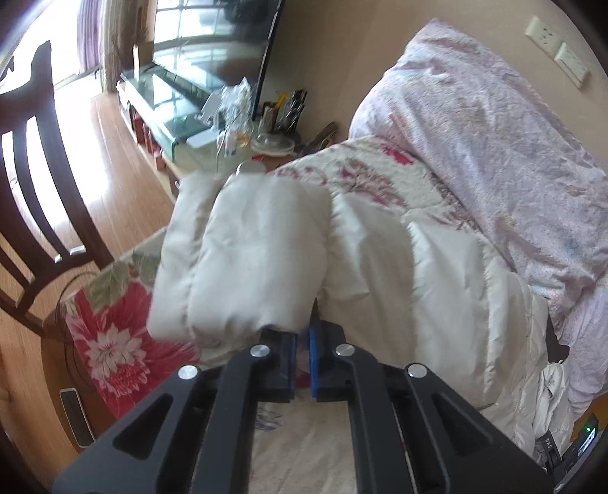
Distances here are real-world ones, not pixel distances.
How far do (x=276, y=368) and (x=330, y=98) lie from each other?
2.468ft

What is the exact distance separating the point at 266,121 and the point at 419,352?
764mm

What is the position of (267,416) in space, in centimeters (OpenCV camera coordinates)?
(-2.5, 11.6, 13.0)

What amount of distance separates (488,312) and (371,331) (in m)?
0.141

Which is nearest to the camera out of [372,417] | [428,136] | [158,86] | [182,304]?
[372,417]

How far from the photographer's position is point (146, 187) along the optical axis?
1022mm

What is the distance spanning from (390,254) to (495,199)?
0.276 metres

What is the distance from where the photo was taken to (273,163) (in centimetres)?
69.6

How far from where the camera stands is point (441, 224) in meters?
0.290

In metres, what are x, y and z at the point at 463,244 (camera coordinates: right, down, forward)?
(0.172, -0.004, 0.208)

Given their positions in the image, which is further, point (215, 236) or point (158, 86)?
point (158, 86)

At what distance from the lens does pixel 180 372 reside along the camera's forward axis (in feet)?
0.203

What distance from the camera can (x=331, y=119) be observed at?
2.176ft

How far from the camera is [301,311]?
0.333ft

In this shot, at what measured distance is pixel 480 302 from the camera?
0.178m

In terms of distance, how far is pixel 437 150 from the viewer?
1.052ft

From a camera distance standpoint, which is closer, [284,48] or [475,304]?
[475,304]
